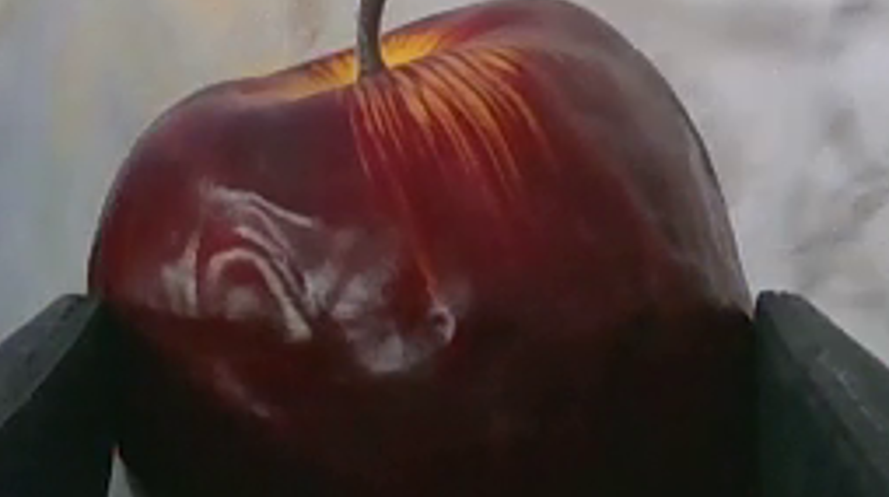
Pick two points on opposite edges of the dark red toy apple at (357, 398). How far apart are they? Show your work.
Real size ≈ 6.6 cm
Edges: (130, 478), (741, 266)
Size in pixels = √((741 − 130)² + (478 − 266)²) = 647 px
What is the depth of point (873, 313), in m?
0.327
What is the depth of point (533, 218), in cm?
12.5
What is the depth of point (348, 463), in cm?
12.3
